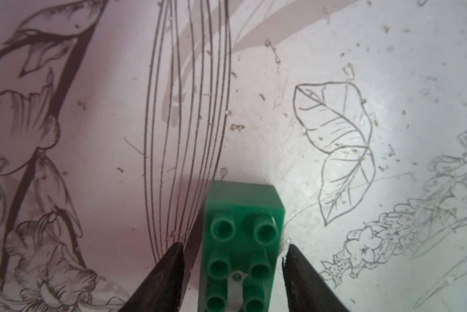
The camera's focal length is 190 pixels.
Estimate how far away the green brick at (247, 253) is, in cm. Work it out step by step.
Physical size: about 3.1 cm
Edge pixels: (201, 250), (278, 256)
Size in the image = sqrt((278 - 201)^2 + (256 - 250)^2) = 77 px
Depth = focal length * physical size / size in the image = 190 * 3.1 / 77 = 7.6 cm
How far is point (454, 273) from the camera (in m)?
0.106
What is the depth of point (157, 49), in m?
0.080
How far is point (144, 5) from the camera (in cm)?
7.7
